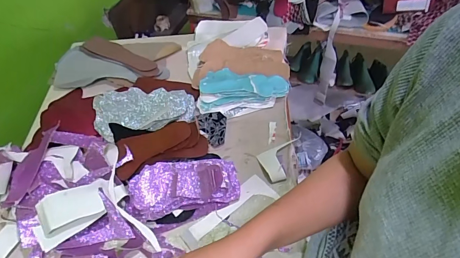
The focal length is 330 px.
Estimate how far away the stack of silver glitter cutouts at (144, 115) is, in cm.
74.2
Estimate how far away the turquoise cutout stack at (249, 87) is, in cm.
77.4
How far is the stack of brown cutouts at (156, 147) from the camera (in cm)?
67.9
